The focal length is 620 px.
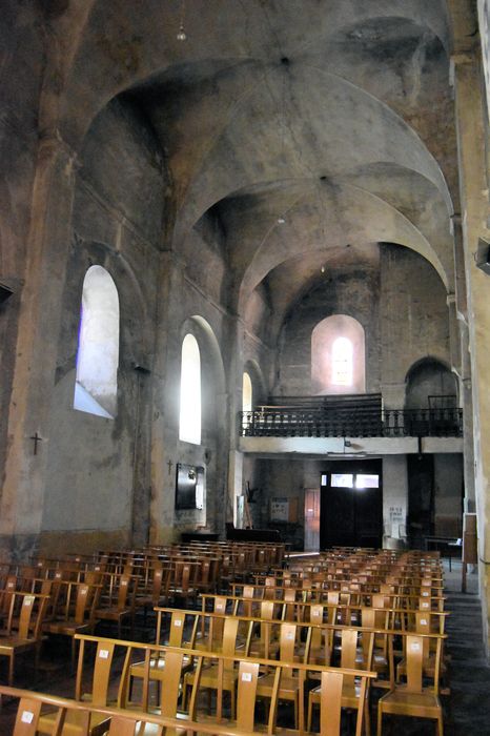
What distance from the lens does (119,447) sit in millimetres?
14391

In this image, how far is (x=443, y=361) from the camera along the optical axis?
22.9 meters

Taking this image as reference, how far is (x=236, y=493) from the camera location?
20.4 meters

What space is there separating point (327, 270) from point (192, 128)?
1149cm

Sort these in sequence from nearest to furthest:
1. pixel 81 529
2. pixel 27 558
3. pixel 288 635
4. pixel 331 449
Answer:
1. pixel 288 635
2. pixel 27 558
3. pixel 81 529
4. pixel 331 449

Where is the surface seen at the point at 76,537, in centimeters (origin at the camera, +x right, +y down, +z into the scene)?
(-333, 335, 1228)

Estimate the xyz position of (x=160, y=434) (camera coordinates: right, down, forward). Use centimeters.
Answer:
(-213, 168, 1567)

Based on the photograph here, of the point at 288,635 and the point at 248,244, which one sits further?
the point at 248,244

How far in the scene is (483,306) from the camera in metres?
8.48

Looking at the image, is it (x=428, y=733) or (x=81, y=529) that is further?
(x=81, y=529)

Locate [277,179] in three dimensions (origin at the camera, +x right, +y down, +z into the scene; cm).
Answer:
(97, -573, 1888)

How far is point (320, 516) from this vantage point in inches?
981

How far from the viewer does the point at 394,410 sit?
69.3 feet

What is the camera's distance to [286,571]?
8422 mm

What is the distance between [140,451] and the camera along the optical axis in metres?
15.3

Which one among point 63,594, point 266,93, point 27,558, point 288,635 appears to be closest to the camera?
point 288,635

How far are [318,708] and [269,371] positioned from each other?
2154cm

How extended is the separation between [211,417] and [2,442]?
35.6 ft

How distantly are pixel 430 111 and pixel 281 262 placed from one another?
1002 cm

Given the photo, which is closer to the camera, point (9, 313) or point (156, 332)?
point (9, 313)

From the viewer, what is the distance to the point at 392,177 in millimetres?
18766

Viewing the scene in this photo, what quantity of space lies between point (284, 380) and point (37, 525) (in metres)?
17.3

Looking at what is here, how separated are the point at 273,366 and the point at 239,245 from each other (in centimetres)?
692
